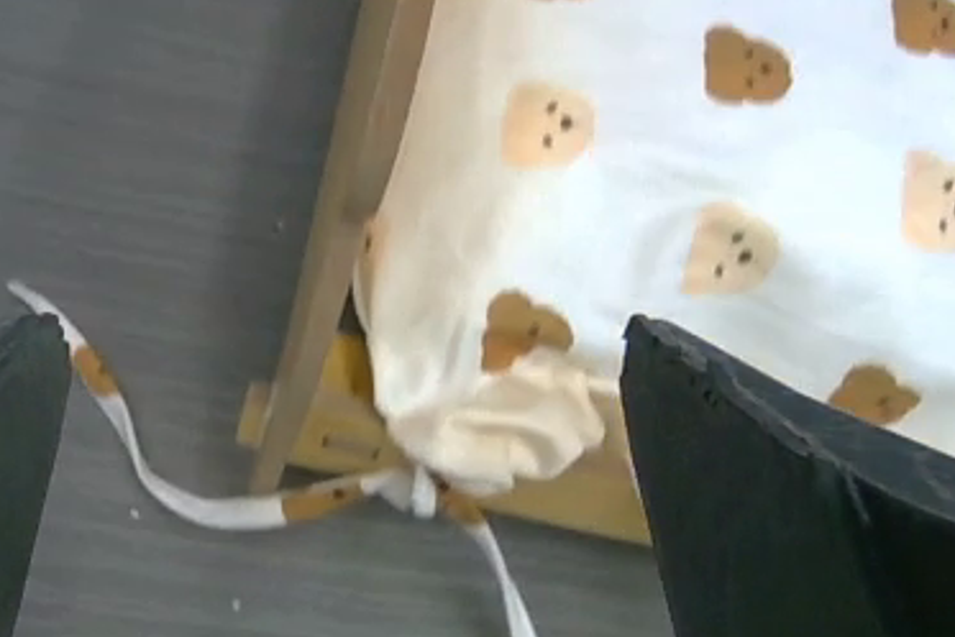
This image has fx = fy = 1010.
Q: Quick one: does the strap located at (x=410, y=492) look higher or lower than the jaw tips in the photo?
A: lower
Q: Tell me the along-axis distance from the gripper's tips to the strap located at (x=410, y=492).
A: ~6.6 centimetres
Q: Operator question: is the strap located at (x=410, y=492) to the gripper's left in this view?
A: no
